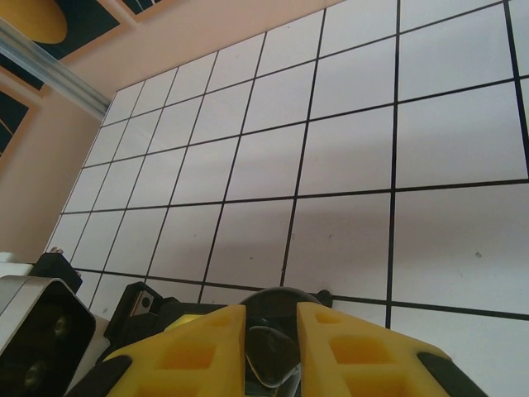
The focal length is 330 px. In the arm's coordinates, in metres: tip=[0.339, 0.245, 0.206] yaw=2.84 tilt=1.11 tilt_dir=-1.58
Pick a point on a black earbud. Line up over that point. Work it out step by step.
Black earbud: pixel (269, 354)
Going straight down, the gripper lands at: (281, 326)
Error right in the picture ~ -0.004 m
Error up in the picture ~ -0.008 m
Picture right, in the arm's axes = (cos(yaw), sin(yaw)) = (cos(2.84), sin(2.84)) = (-0.955, 0.297)
Picture up, in the arm's axes = (-sin(yaw), cos(yaw)) = (-0.297, -0.955)
Move = error right * picture right + error up * picture up = -0.004 * (-0.955, 0.297) + (-0.008) * (-0.297, -0.955) = (0.006, 0.006) m
Target = tip + move = (0.339, 0.245) + (0.006, 0.006) = (0.345, 0.251) m
Distance to move = sqrt(0.006**2 + 0.006**2) = 0.008 m
Lined up before moving (within 0.02 m)? 0.008 < 0.02, so yes
